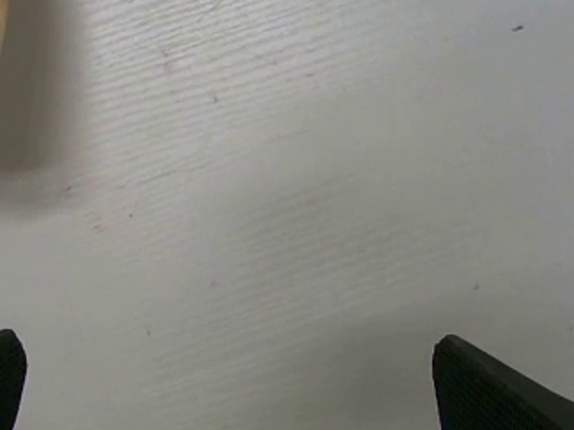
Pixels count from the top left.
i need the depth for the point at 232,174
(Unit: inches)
11.8 inches.
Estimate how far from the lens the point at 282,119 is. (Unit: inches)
11.7 inches.
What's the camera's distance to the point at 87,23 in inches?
11.7 inches.
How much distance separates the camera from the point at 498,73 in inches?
11.5 inches.
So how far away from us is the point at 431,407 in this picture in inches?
12.0 inches.
